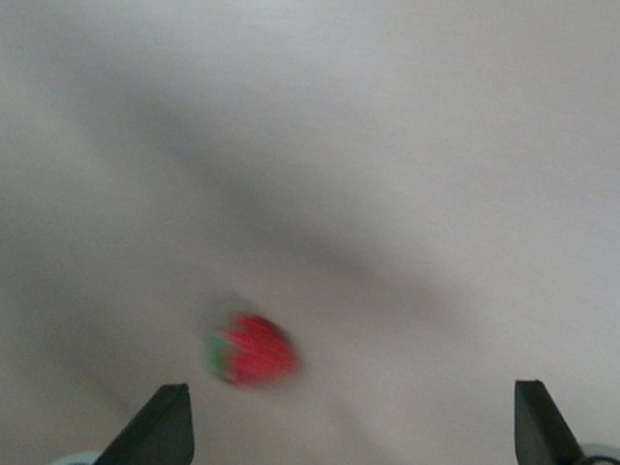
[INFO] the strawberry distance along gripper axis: 7.2 cm
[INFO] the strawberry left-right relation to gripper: Left
